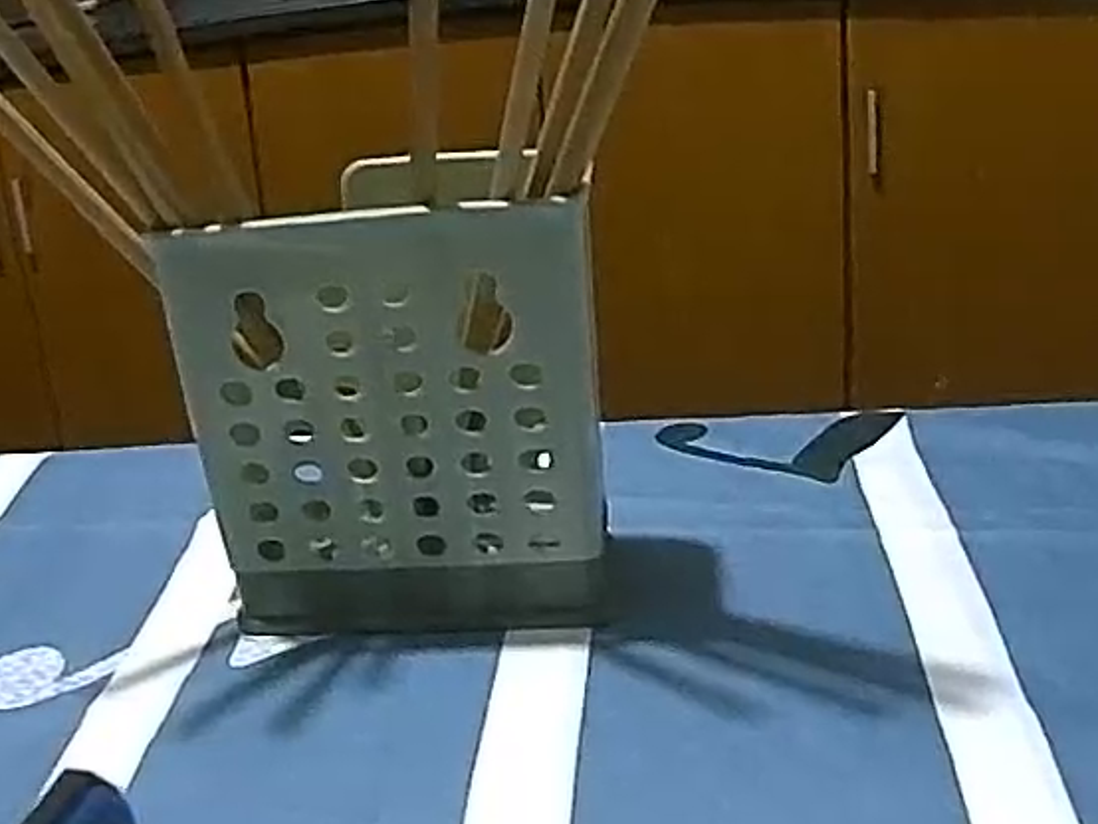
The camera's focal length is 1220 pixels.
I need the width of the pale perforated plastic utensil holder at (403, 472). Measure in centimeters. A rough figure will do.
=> That'd be about 13 cm.
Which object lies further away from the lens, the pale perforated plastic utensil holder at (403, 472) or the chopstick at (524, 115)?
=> I think the pale perforated plastic utensil holder.
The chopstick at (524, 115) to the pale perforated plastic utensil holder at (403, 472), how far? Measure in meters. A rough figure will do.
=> Close to 0.12 m.
